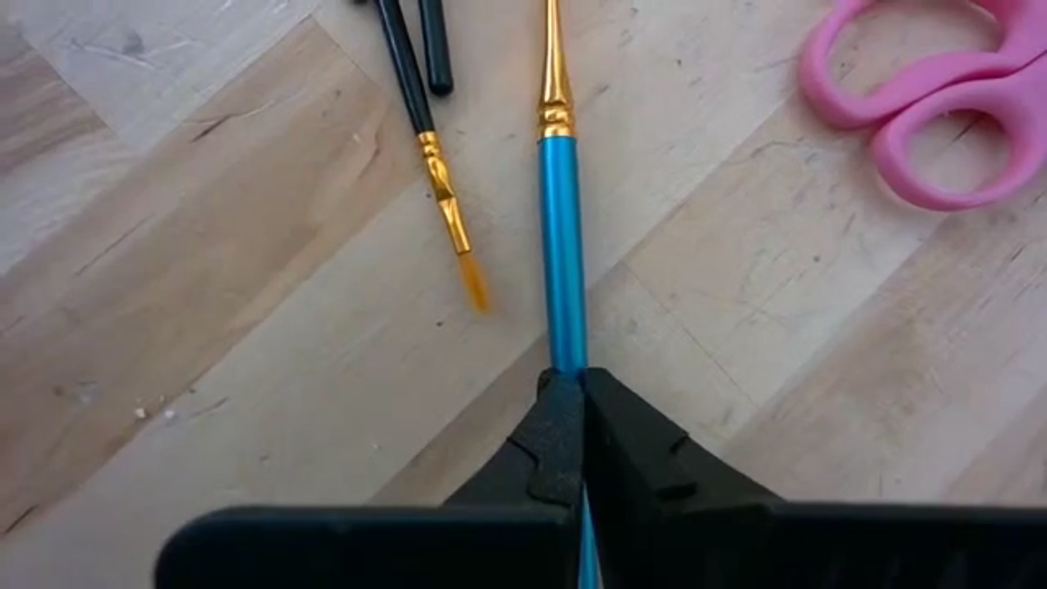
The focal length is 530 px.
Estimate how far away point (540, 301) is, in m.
0.11
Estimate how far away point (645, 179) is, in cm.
11.3
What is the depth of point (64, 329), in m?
0.10
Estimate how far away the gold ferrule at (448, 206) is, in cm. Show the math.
Actual span ~ 2.6 cm
Edges: (427, 131), (461, 253)
Span in the image = sqrt((461 - 427)**2 + (253 - 131)**2) = 127 px
Distance from the camera = focal length * actual span / span in the image = 530 * 2.6 / 127 = 10.9 cm
